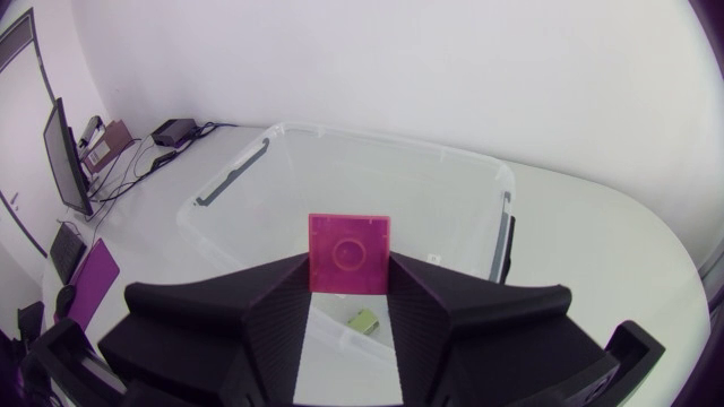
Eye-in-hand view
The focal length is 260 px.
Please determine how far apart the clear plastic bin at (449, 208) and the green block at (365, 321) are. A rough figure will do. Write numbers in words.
sixteen centimetres
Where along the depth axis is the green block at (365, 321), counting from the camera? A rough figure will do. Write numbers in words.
twenty-six centimetres
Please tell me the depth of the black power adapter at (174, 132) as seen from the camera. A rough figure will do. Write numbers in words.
seventy-five centimetres
